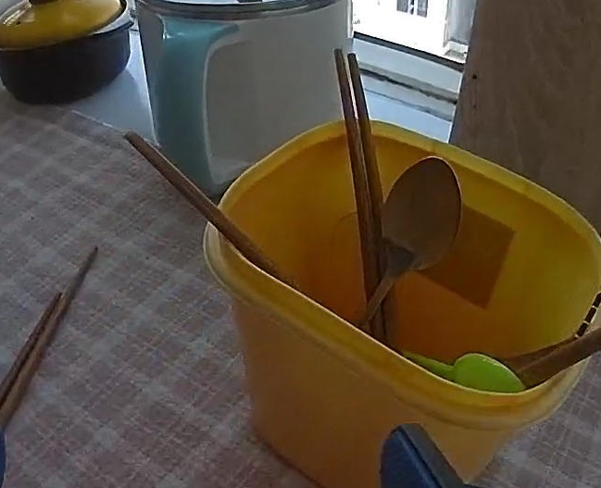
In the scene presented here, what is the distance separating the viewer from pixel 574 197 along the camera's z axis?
0.422 meters

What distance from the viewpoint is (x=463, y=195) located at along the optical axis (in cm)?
25.0

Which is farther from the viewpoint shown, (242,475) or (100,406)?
(100,406)

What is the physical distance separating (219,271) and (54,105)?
446mm

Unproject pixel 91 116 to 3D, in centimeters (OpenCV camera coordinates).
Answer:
(-20.6, -13.1, 53.3)

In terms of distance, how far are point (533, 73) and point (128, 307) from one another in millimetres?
342

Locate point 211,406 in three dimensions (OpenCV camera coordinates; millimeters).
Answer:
(-48, 90, 304)

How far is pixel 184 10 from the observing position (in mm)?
352

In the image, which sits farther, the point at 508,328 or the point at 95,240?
the point at 95,240

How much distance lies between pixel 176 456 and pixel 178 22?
269mm

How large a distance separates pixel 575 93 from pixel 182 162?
296 mm

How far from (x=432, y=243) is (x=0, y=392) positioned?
255mm

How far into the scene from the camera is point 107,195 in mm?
436

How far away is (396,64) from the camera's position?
58.2 centimetres

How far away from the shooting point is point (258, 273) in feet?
0.604

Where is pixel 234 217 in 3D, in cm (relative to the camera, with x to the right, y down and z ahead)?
(-2.5, -1.0, 22.0)

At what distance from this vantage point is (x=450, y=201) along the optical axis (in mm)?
219

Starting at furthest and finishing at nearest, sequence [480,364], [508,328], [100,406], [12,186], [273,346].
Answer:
1. [12,186]
2. [100,406]
3. [508,328]
4. [273,346]
5. [480,364]

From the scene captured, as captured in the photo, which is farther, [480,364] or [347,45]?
[347,45]

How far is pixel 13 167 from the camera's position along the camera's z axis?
465 mm

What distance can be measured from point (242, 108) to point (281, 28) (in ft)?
0.211

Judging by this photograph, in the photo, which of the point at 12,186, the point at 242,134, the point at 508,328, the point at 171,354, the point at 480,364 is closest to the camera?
the point at 480,364

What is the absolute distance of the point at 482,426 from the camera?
0.154 meters
